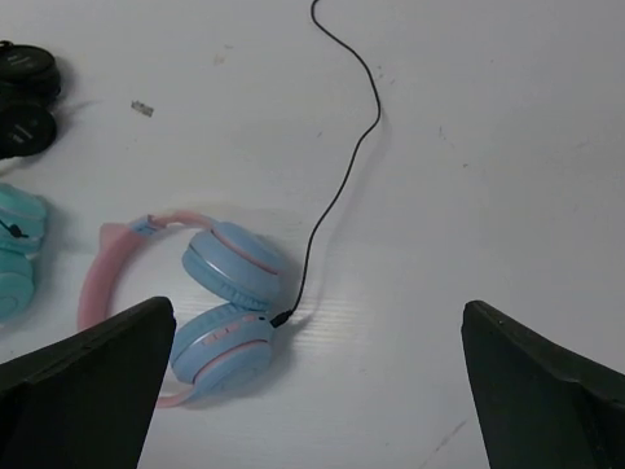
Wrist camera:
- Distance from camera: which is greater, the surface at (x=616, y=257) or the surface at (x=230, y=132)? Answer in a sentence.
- Looking at the surface at (x=616, y=257) and the surface at (x=230, y=132), the one further back is the surface at (x=230, y=132).
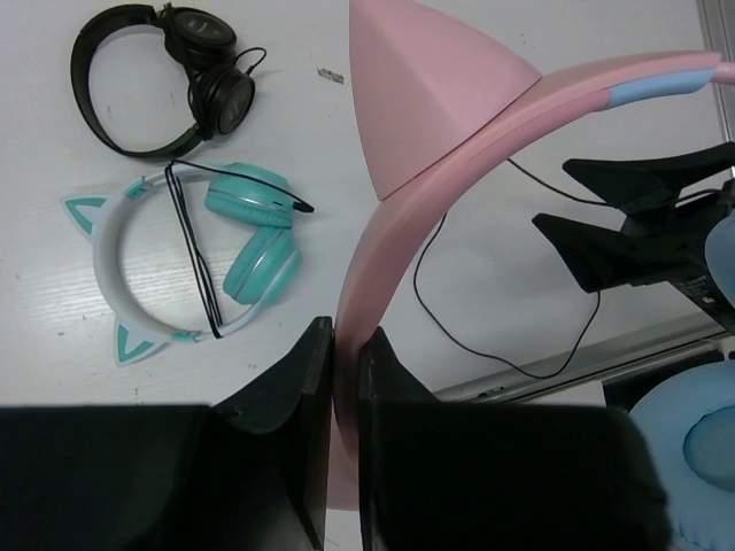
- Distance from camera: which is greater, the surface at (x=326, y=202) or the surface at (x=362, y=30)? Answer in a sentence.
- Looking at the surface at (x=326, y=202) and the surface at (x=362, y=30), the one further back is the surface at (x=326, y=202).
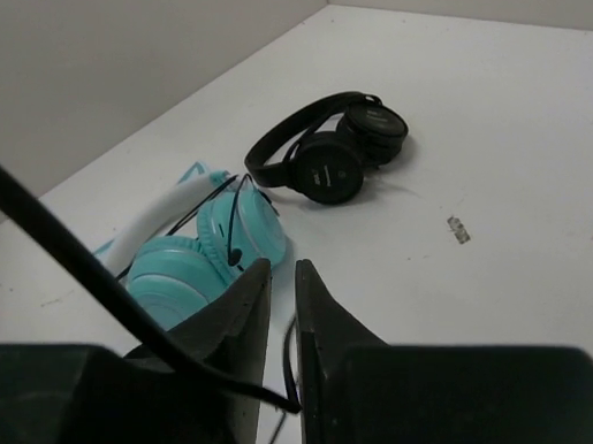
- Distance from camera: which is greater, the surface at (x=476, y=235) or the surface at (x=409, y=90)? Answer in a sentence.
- Looking at the surface at (x=476, y=235) and the surface at (x=409, y=90), the one further back is the surface at (x=409, y=90).
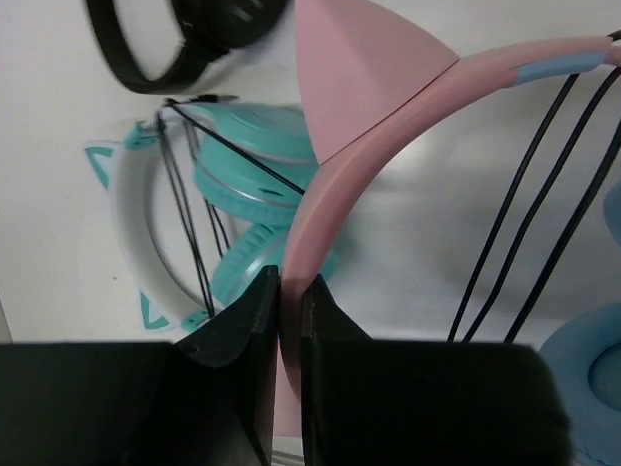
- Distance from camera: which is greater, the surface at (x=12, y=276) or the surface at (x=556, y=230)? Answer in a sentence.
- Looking at the surface at (x=12, y=276) and the surface at (x=556, y=230), the one further back is the surface at (x=12, y=276).
